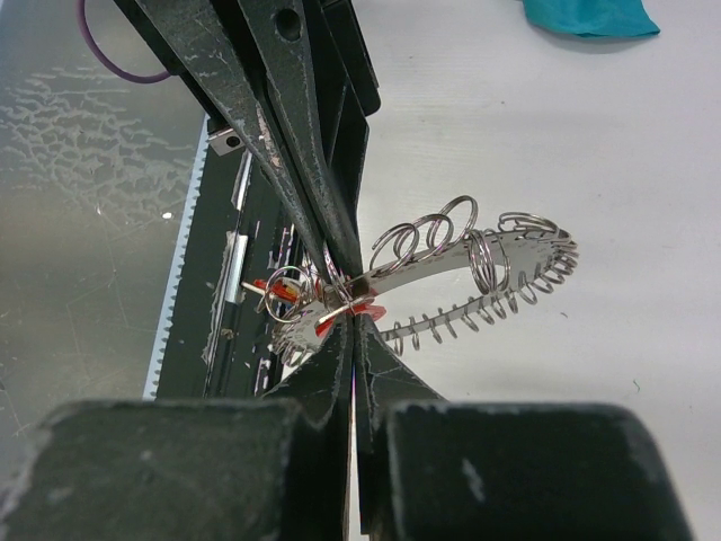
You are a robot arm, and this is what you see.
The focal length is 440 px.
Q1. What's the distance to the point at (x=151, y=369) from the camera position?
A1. ~44.0 centimetres

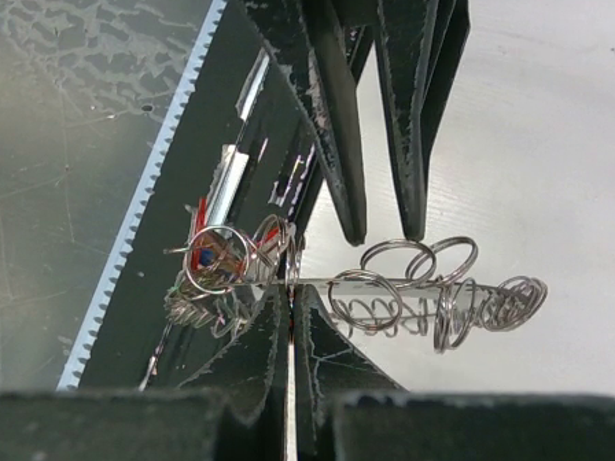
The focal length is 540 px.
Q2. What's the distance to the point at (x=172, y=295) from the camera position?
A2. ~37.8 centimetres

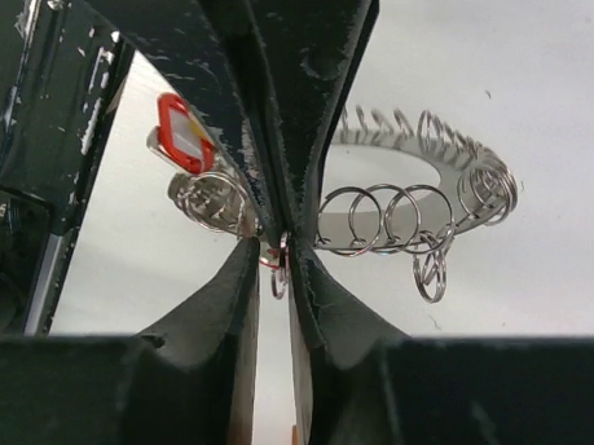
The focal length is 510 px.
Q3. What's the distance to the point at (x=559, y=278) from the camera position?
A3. ~42.5 centimetres

